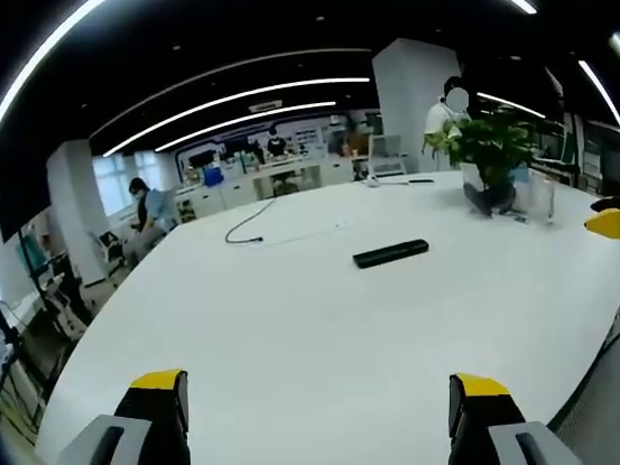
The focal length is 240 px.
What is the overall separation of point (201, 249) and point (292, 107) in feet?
15.121

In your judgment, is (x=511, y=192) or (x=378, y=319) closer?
(x=378, y=319)

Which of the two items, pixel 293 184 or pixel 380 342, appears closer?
pixel 380 342

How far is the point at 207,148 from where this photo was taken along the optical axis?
178.78 inches

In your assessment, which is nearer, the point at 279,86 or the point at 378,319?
the point at 378,319

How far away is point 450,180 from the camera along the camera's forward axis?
94.5cm

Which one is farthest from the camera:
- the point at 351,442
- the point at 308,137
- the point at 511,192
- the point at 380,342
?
the point at 308,137

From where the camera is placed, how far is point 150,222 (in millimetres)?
2109

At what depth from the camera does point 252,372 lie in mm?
232

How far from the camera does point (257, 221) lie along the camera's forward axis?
0.815 m

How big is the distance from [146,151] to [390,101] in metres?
4.772

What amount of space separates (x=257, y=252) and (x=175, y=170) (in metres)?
5.025

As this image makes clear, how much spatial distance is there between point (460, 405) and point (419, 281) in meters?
0.289

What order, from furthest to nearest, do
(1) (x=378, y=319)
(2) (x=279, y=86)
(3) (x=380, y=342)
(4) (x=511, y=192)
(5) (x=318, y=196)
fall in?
(2) (x=279, y=86), (5) (x=318, y=196), (4) (x=511, y=192), (1) (x=378, y=319), (3) (x=380, y=342)

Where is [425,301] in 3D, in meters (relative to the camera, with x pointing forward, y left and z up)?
(0.288, -0.159, -0.093)

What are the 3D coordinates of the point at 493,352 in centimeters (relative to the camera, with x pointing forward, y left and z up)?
(17.7, -20.4, -12.7)

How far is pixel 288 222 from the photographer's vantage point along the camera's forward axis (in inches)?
28.68

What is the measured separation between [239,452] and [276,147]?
4391mm

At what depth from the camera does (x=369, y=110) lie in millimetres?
4424

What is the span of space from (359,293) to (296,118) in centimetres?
485.3

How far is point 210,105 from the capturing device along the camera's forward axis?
3847 mm

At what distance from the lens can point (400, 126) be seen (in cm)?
301.3

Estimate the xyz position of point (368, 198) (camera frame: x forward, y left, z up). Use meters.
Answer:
(0.830, -0.208, 0.123)
